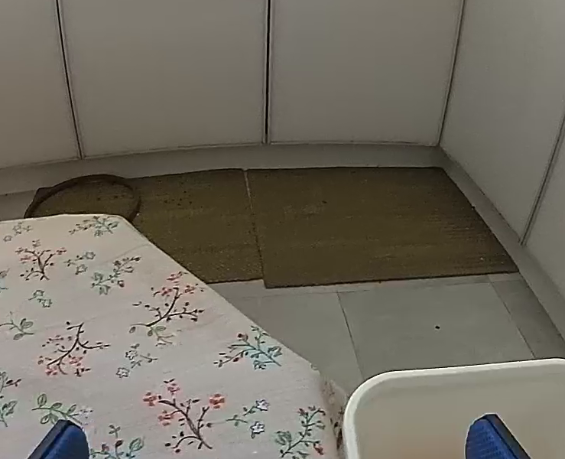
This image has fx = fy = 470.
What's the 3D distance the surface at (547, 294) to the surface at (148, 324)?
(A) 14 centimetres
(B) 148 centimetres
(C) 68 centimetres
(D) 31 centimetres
C
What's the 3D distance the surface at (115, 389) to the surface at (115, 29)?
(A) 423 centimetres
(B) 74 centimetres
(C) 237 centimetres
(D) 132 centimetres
B
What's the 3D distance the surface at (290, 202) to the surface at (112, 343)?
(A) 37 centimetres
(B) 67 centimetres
B
